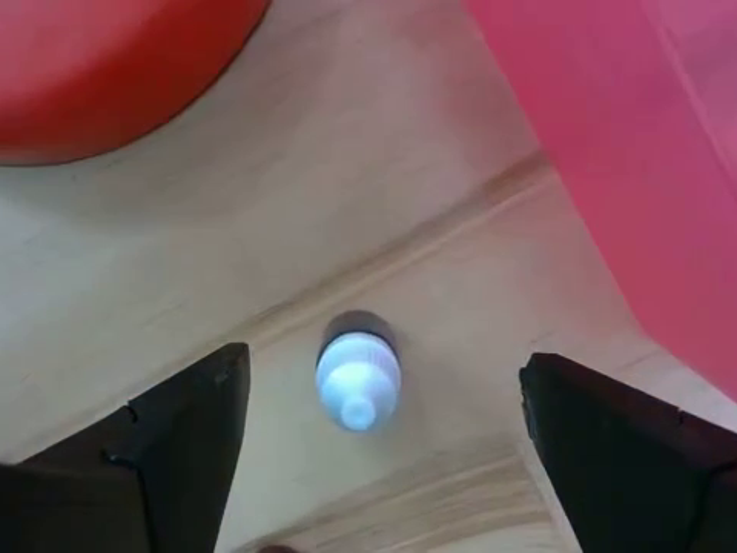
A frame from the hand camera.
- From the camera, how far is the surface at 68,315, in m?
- About 0.132 metres.
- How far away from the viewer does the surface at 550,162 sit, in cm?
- Looks like 12.8 centimetres.
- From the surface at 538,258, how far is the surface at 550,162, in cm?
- I'd say 2.5 centimetres.
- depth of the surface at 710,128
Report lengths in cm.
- I'd estimate 12.7 centimetres.
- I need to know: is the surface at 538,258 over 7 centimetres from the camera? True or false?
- true
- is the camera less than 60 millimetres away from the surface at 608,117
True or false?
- false
